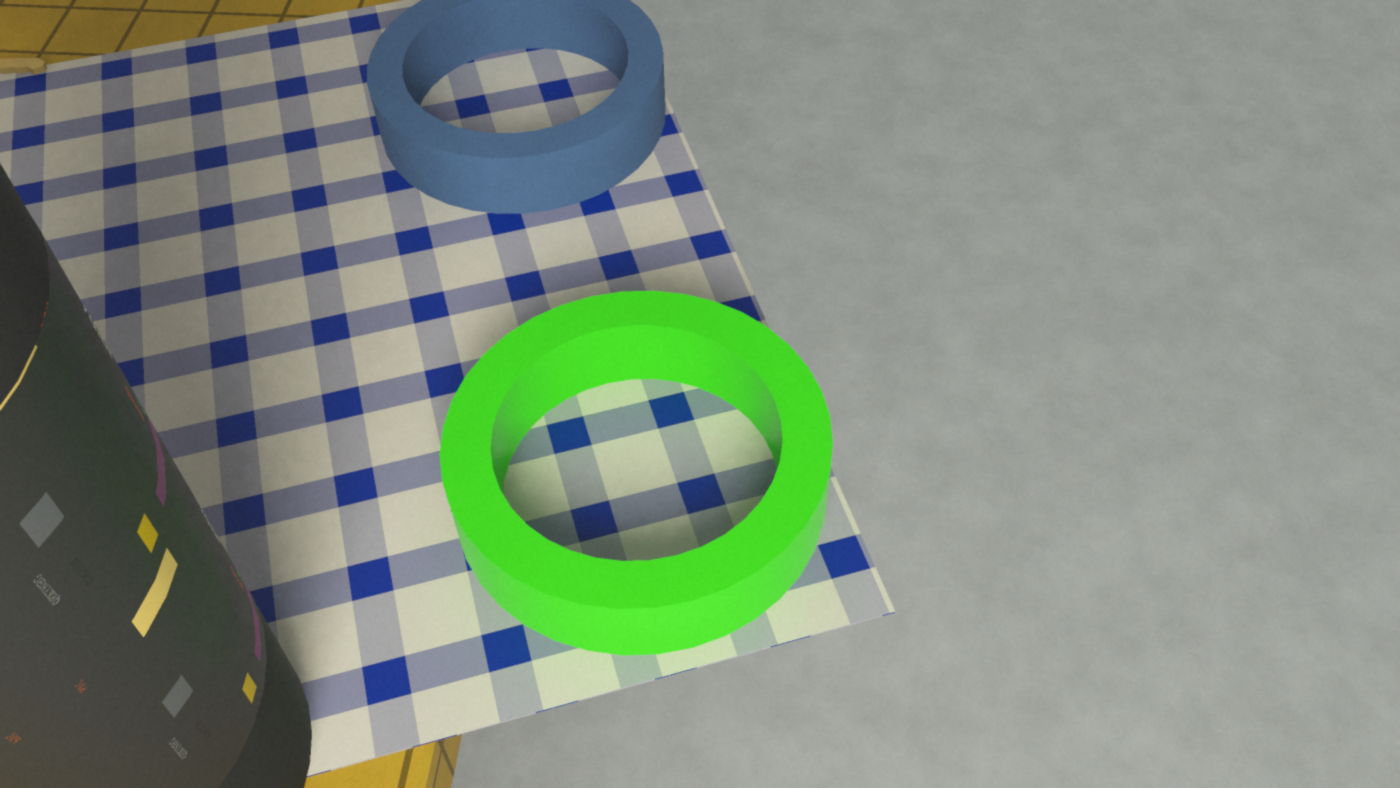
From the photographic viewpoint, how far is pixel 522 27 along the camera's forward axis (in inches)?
18.36

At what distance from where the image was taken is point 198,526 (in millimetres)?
245

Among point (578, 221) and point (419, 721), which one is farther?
point (578, 221)

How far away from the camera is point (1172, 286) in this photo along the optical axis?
1637mm

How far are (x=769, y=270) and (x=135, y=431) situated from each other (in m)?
1.467

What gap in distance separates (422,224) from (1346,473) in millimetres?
1335

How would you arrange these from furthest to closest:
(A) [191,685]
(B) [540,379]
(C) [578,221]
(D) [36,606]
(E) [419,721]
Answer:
(C) [578,221] → (B) [540,379] → (E) [419,721] → (A) [191,685] → (D) [36,606]

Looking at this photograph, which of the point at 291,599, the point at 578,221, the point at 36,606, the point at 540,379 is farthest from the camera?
the point at 578,221

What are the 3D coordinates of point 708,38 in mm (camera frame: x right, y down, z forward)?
(13, -546, 1966)

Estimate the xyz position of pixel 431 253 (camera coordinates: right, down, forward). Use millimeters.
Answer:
(-86, -45, 409)

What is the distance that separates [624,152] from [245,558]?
176mm

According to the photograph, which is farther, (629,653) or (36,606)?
(629,653)

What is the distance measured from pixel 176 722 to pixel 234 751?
2.6 centimetres

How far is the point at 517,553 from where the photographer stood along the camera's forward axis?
31.2cm

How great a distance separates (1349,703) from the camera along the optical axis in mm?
1284

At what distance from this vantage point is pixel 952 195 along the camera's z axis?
174.5cm

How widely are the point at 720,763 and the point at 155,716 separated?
1.072 m

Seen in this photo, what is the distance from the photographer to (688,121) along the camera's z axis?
1.847m

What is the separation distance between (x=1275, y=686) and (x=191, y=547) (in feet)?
4.216

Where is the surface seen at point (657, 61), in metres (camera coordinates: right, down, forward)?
(-0.014, -0.112, 0.430)

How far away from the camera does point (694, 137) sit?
1825 mm

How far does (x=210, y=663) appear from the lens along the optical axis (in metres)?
0.245

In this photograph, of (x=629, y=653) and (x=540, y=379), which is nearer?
(x=629, y=653)
